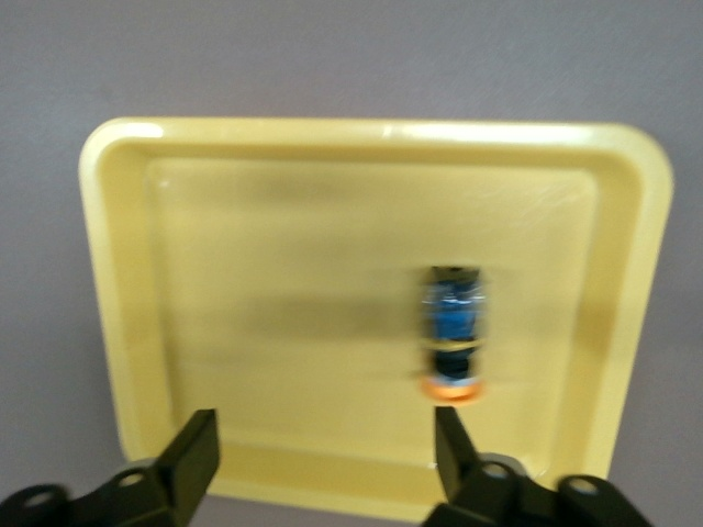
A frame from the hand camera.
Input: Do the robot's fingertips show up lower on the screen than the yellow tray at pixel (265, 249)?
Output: Yes.
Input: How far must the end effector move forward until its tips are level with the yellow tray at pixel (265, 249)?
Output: 0.125m.
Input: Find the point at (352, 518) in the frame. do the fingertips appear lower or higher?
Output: Higher.
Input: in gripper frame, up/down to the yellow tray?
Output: 0.056m up.
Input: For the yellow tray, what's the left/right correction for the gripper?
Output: 0.047m left.
